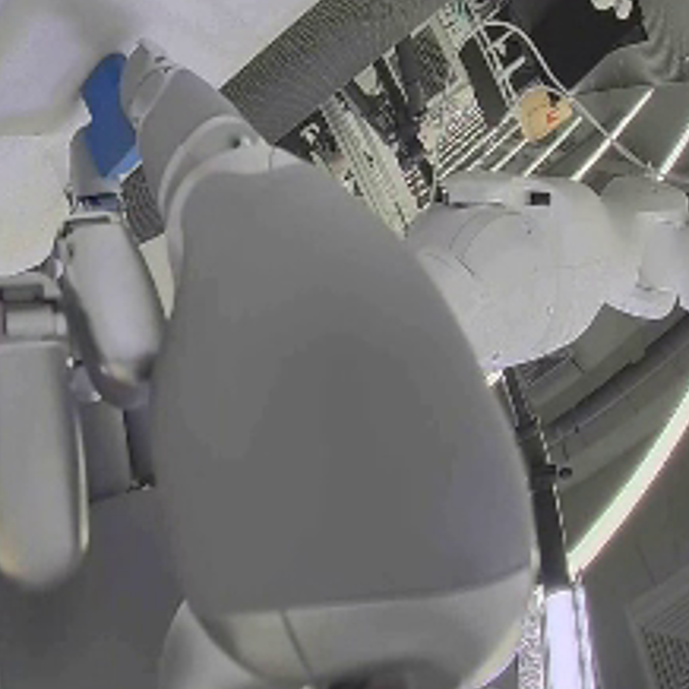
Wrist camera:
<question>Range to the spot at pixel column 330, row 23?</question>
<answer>The spot at pixel column 330, row 23 sits about 0.272 meters away.</answer>
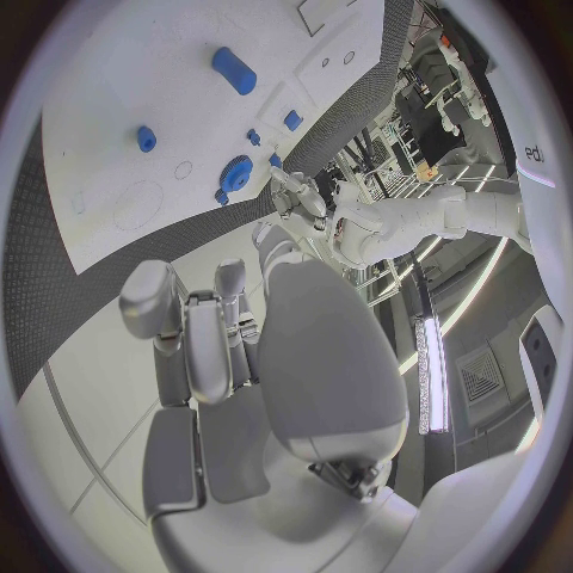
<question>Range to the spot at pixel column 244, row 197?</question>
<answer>The spot at pixel column 244, row 197 sits about 0.360 meters away.</answer>
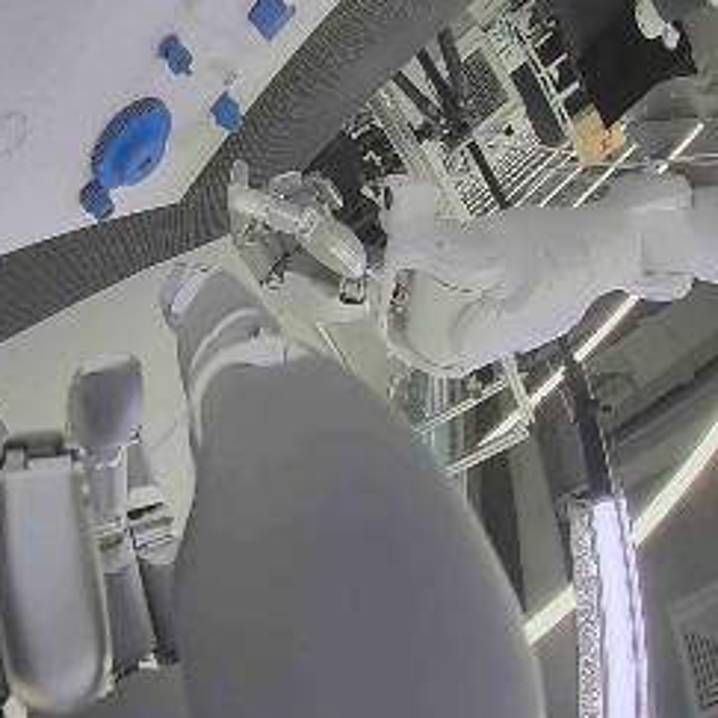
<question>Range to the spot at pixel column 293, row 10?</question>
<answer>The spot at pixel column 293, row 10 sits about 0.258 meters away.</answer>
